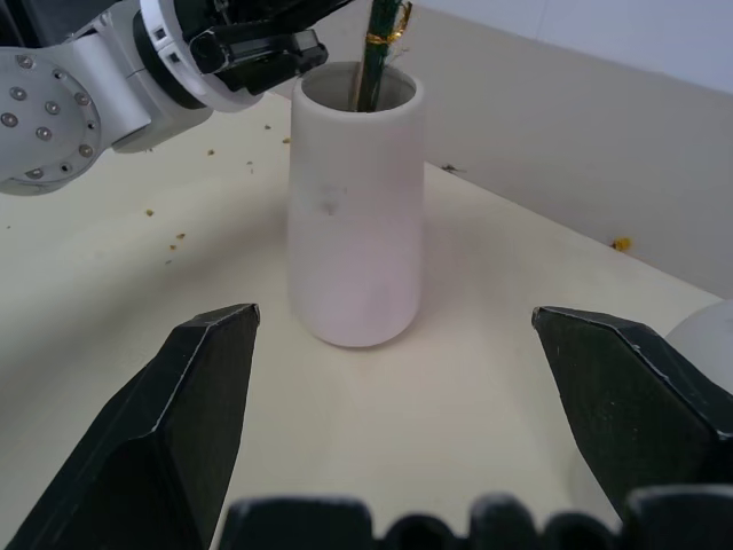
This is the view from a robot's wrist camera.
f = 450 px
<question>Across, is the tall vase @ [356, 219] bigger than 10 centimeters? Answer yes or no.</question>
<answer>No</answer>
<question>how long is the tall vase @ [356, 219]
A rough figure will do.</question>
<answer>15 centimeters</answer>
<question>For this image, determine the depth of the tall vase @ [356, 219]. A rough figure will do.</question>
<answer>21 centimeters</answer>
